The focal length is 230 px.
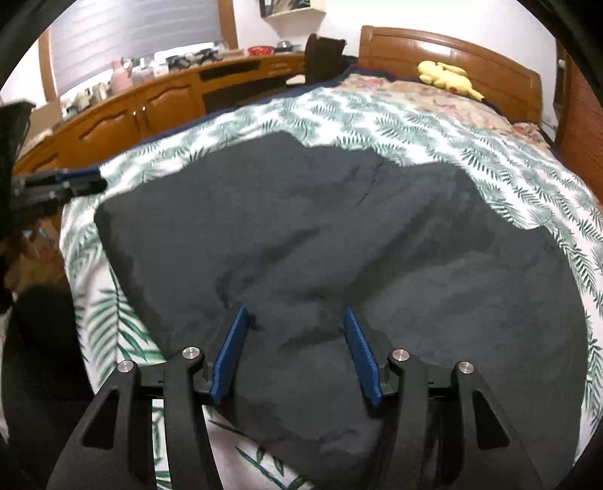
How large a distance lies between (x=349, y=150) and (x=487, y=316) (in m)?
0.280

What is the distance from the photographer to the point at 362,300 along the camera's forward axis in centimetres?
13.6

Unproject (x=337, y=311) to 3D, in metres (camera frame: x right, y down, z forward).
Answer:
(0.025, 0.036, 0.131)

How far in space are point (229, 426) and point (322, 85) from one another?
1386mm

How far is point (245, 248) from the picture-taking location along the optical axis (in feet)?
0.547

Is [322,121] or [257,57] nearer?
[322,121]

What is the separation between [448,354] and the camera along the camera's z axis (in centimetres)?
10.3

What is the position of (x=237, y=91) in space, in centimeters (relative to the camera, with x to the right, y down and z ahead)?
(-37.2, -102.8, 121.9)

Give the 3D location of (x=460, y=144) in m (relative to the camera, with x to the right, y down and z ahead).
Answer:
(0.400, -0.255, 0.414)

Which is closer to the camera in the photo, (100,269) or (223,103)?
(100,269)

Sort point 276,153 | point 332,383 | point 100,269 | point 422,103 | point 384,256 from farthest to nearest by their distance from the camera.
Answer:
point 422,103, point 276,153, point 100,269, point 384,256, point 332,383

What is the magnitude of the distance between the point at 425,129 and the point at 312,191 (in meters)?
0.498

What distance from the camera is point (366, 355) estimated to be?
3.12 inches

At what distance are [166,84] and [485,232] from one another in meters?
1.345

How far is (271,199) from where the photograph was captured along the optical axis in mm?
212

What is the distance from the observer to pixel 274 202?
209 mm

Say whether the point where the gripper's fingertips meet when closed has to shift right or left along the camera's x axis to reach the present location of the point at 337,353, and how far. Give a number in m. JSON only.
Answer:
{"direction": "right", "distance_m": 0.021}

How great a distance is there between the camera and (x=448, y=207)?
0.182 meters

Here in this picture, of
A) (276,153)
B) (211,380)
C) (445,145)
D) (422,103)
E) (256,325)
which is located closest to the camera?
(211,380)

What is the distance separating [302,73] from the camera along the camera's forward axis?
151.2 centimetres

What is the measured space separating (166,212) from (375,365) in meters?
0.219

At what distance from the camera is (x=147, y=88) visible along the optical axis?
0.753 metres

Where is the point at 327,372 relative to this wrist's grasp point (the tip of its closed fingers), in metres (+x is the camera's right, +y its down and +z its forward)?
(0.015, 0.024, -0.027)

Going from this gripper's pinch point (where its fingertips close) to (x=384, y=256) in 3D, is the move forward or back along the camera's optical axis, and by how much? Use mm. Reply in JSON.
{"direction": "forward", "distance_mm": 23}

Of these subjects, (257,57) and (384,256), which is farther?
(257,57)

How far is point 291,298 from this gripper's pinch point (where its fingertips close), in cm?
1.1

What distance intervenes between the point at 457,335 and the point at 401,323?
1.56 inches
